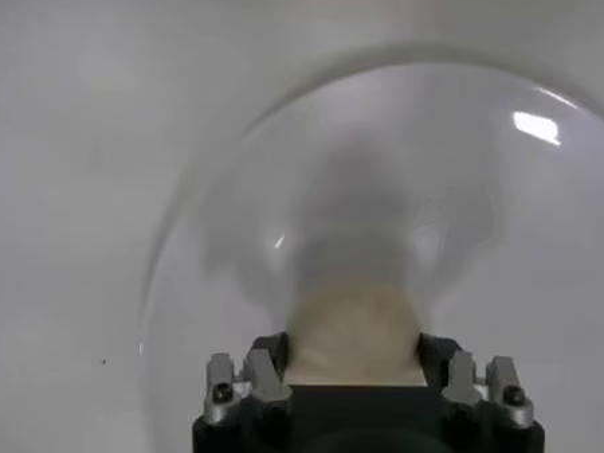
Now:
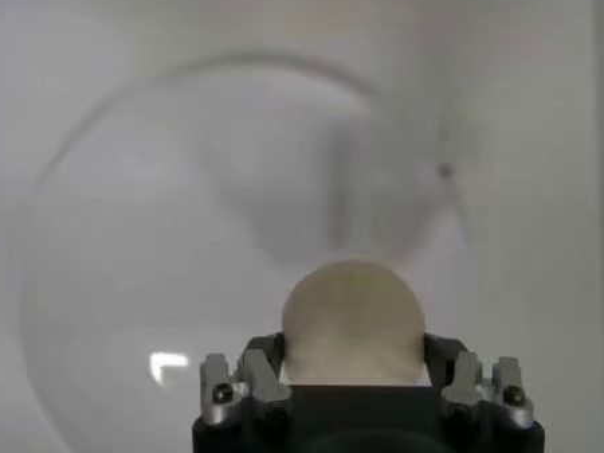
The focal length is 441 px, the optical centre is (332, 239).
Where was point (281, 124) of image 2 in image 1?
[462, 140]
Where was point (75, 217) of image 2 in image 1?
[210, 270]
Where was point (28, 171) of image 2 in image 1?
[148, 211]
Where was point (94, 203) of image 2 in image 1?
[231, 252]
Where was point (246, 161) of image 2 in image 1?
[415, 190]
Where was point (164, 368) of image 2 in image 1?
out of view
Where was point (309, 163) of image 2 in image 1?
[495, 189]
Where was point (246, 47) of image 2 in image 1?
[408, 38]
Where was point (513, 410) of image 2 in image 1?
on the gripper
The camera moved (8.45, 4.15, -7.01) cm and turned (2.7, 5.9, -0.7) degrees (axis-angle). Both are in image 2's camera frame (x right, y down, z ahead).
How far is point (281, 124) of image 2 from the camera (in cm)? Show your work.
Match in image 1: (462, 140)
Lens distortion: small
Corrected for the turn = (462, 140) rotated by (-2.7, -5.9, 0.7) degrees = (414, 165)
Disparity in x = 414 - 281 = 133 px
Pixels from centre = 414 - 332 = 82 px
Depth = (focal length * move right - pixels from centre * move ahead) / disparity = (441 * 8.45 - 82 * (-7.01)) / 133 = (3726.45 - (-574.82)) / 133 = 4301.27 / 133 = 32.3 cm
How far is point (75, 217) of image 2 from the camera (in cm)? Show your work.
Match in image 1: (210, 270)
Lens distortion: small
Corrected for the turn = (210, 270) rotated by (-2.7, -5.9, 0.7) degrees = (158, 291)
Disparity in x = 158 - 75 = 83 px
Pixels from centre = 158 - 332 = -174 px
Depth = (focal length * move right - pixels from centre * move ahead) / disparity = (441 * 8.45 - (-174) * (-7.01)) / 83 = (3726.45 - 1219.74) / 83 = 2506.71 / 83 = 30.2 cm
